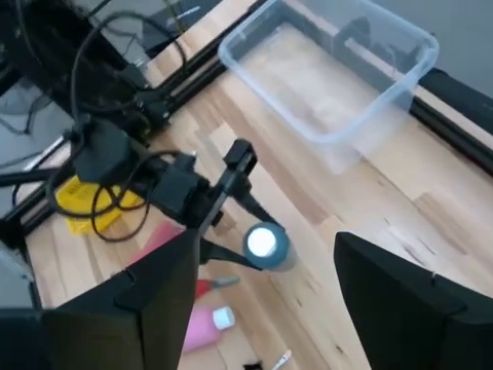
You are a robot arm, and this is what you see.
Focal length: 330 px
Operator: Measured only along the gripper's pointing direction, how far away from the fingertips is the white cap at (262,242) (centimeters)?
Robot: ~21.5 centimetres
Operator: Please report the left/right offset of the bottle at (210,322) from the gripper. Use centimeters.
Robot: left 5.0 centimetres
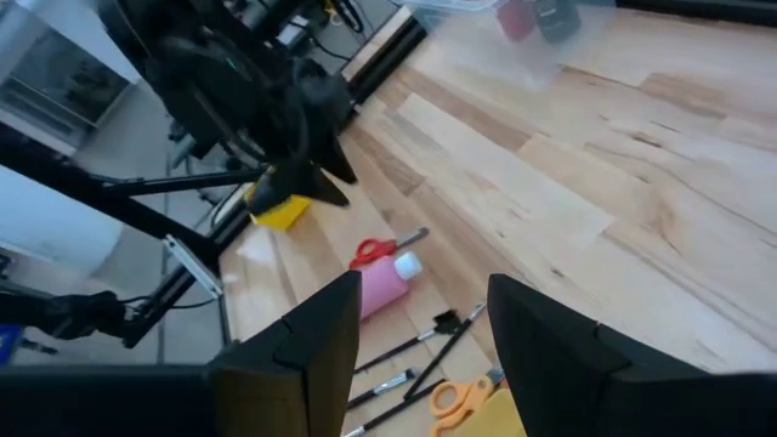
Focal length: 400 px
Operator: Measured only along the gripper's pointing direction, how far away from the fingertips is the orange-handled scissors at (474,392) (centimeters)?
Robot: ~18.5 centimetres
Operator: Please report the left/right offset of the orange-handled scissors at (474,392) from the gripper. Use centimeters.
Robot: right 6.6 centimetres
